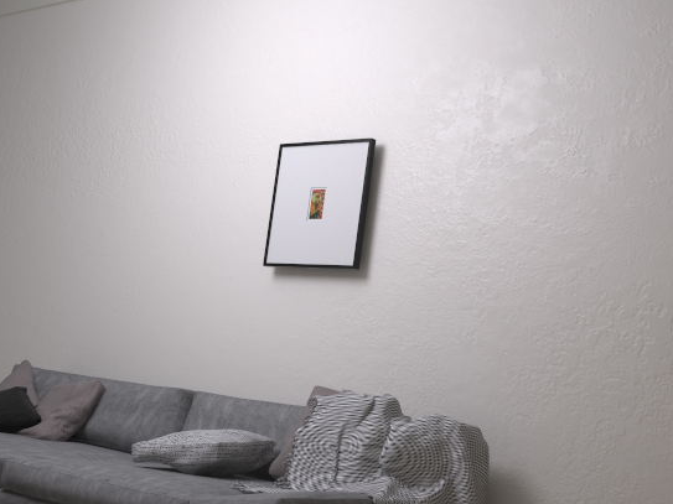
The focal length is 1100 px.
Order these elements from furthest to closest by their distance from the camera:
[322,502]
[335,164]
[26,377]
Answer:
[26,377], [335,164], [322,502]

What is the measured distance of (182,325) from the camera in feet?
18.2

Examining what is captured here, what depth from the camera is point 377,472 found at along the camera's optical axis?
3.85 m

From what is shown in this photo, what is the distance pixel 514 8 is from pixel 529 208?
86cm

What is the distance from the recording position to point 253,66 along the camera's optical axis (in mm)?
5519

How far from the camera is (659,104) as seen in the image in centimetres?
391

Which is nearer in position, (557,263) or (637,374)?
(637,374)

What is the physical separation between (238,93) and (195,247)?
793 mm

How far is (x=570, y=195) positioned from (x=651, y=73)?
54 cm

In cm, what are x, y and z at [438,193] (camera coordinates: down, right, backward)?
(-24, 42, -456)

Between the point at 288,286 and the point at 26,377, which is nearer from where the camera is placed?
the point at 288,286

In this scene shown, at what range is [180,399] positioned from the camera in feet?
16.2

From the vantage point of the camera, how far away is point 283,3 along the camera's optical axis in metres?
5.45

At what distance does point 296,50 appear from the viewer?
532 centimetres

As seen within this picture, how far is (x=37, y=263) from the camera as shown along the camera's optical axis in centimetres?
652

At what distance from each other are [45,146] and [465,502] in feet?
12.8

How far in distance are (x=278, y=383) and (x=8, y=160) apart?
2834mm

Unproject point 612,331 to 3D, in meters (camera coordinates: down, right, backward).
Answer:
(0.29, 1.00, -3.88)

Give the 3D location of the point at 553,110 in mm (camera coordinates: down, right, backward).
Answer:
(-552, 844, -4229)

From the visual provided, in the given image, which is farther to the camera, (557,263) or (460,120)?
(460,120)

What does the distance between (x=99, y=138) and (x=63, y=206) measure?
0.46 metres

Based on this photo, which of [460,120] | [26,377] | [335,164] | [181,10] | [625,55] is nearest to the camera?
[625,55]

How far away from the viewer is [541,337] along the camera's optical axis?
13.4 feet
